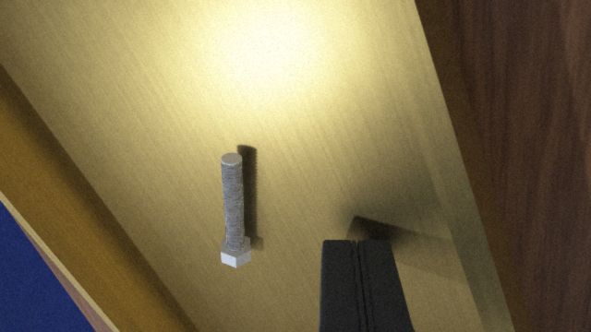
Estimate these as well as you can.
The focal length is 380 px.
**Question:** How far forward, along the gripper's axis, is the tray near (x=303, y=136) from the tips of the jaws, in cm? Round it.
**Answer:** 2 centimetres from the fingertips.

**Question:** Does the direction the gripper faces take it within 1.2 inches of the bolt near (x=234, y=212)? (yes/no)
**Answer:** No

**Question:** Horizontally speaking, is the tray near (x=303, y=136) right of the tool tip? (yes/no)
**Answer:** No

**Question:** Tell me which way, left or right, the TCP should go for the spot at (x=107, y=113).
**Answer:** From what I can see, left.

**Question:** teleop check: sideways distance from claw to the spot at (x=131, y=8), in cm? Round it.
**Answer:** That's 8 centimetres to the left.

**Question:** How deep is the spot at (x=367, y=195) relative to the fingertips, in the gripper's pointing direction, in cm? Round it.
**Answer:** About 1 centimetre, forward only.

